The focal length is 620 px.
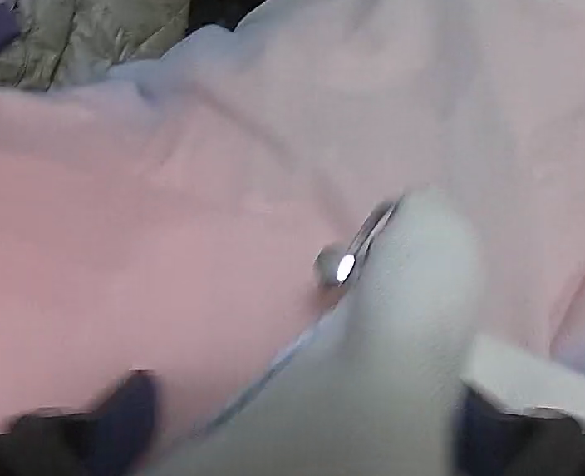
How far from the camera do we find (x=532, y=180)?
218 mm

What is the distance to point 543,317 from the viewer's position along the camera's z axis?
18.4 cm

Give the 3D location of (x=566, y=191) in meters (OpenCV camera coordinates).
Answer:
(0.100, -0.017, 0.214)

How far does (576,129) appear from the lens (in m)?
0.233

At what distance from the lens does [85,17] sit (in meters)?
0.672

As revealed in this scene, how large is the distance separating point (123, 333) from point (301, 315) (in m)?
0.052

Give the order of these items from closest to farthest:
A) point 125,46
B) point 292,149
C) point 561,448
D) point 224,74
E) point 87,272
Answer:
point 561,448
point 87,272
point 292,149
point 224,74
point 125,46

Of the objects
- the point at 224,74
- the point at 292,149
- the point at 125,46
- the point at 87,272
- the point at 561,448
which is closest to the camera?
the point at 561,448

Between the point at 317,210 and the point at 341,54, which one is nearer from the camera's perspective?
the point at 317,210

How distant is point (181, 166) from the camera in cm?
22.1

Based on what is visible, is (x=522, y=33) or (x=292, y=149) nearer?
(x=292, y=149)

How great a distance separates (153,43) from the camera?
2.343ft

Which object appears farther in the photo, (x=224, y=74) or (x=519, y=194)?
(x=224, y=74)

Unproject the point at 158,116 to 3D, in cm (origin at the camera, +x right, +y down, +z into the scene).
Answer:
(-5.5, -5.0, 24.9)

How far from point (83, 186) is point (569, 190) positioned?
177mm

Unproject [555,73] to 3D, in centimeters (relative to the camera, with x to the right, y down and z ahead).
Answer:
(11.8, -7.4, 25.7)

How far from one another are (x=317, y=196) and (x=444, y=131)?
0.197ft

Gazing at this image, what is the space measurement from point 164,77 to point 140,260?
11.8 cm

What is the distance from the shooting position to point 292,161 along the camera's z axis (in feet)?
0.727

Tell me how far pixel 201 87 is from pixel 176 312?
116mm

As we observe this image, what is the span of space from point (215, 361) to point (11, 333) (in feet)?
0.206

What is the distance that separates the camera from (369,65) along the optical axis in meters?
0.260

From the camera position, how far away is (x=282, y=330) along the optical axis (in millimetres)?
179
